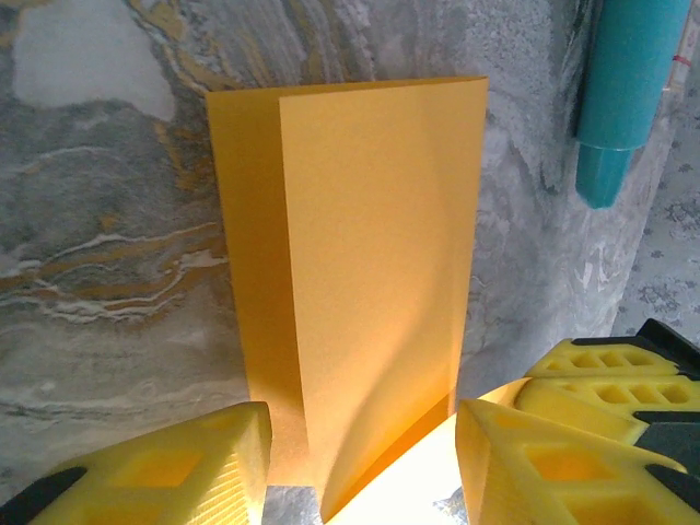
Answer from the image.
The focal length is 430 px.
Q: Would the hand remain short of the teal tube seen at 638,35 following a 27 centimeters forward move along its axis?
A: no
Q: Would the hand remain short of the paper seen at 348,181 following a 3.3 centimeters forward move along its axis?
A: no
Q: Sideways adjustment for the paper seen at 348,181?
A: 0.3 centimeters to the left
Q: lateral offset of the teal tube from the gripper fingers?
A: 12.1 centimeters to the right
